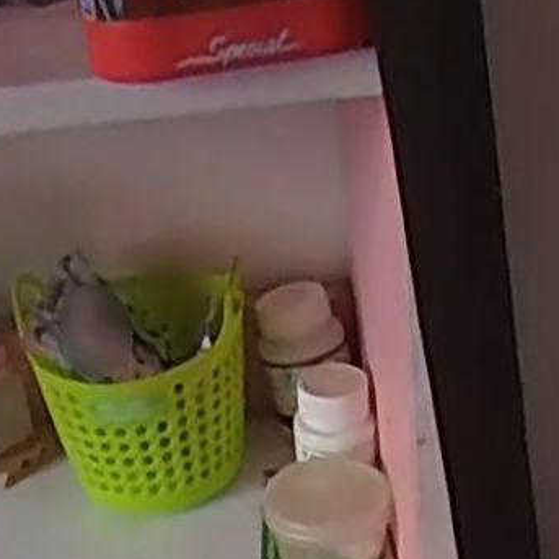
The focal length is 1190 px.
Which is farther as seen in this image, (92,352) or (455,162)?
(92,352)

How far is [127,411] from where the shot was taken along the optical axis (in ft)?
1.729

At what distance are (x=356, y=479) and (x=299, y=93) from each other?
20.7 centimetres

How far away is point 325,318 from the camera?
1.976 ft

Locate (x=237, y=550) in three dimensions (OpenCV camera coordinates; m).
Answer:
(-0.019, 0.120, 0.526)

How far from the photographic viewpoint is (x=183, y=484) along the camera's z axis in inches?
21.94

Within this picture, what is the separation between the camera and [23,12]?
17.64 inches

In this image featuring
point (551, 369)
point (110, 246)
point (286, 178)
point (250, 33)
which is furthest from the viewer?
point (551, 369)

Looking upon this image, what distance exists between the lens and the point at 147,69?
1.152 feet

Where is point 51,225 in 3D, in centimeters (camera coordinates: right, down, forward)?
(-12.2, -2.9, 63.4)

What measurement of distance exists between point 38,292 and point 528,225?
29.6 centimetres

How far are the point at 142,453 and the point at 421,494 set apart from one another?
0.515ft

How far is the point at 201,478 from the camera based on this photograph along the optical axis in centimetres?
56.2

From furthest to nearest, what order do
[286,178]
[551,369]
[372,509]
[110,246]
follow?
[551,369] → [110,246] → [286,178] → [372,509]

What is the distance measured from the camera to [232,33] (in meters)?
0.350

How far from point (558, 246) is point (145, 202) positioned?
248 millimetres

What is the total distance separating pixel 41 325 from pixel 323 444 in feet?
0.464

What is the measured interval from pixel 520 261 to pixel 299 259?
0.551 feet

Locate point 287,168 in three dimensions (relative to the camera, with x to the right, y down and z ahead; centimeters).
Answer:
(0.4, -5.3, 57.1)

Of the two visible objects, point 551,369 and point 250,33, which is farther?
point 551,369

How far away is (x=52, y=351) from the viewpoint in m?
0.541

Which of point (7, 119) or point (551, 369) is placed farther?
point (551, 369)

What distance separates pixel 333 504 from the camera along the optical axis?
505 millimetres
